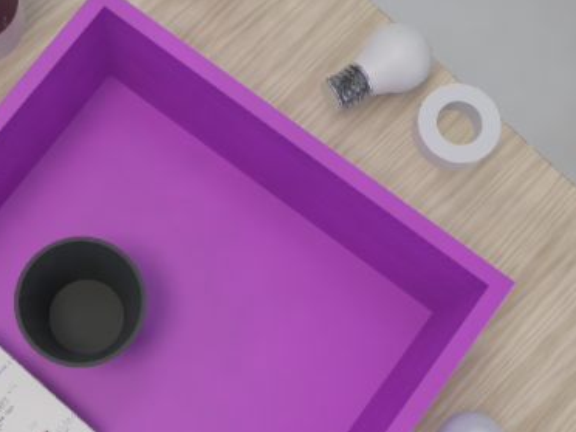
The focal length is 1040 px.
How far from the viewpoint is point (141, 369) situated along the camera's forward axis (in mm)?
686

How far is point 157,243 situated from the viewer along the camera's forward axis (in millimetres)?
707

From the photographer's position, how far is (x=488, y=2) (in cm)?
146.4

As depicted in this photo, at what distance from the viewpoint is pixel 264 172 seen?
0.696m

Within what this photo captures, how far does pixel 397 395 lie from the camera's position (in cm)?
62.8

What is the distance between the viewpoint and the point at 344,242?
0.714m

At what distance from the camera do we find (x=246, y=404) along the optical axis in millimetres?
691

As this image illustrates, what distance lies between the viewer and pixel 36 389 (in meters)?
0.646

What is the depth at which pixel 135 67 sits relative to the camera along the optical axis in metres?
0.678
